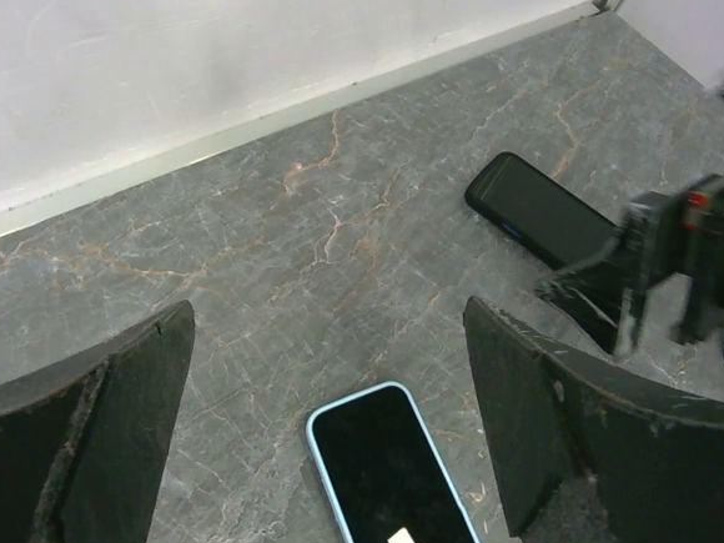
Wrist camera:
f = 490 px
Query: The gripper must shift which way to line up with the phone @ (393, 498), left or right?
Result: Right.
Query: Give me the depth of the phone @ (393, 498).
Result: About 301mm.
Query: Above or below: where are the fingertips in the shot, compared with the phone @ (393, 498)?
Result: Above.
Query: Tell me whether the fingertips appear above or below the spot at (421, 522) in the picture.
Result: Above.
